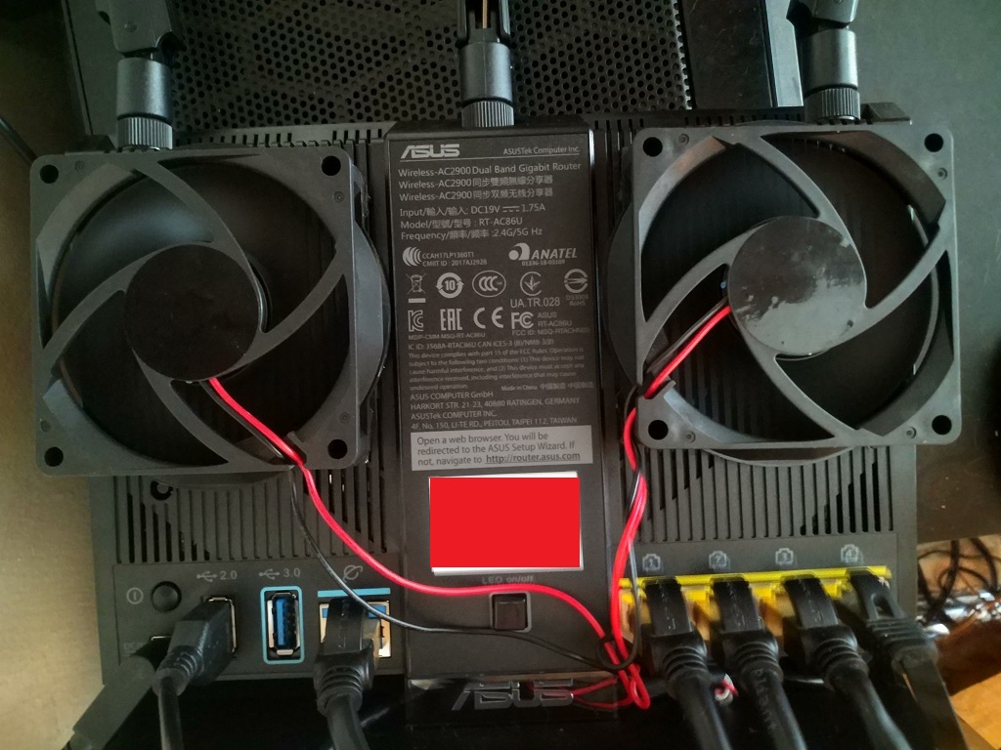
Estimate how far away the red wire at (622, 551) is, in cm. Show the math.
Edge pixels: (207, 383), (669, 383)
True size ≈ 10.1 cm
Size in pixels = 669 - 207 = 462 px
Focal length ≈ 780 px
Depth = focal length · true size / size in pixels = 780 · 10.1 / 462 = 17.1 cm
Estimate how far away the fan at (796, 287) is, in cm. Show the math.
Edge pixels: (607, 290), (957, 290)
True size ≈ 7.9 cm
Size in pixels = 957 - 607 = 350 px
Depth = focal length · true size / size in pixels = 780 · 7.9 / 350 = 17.6 cm
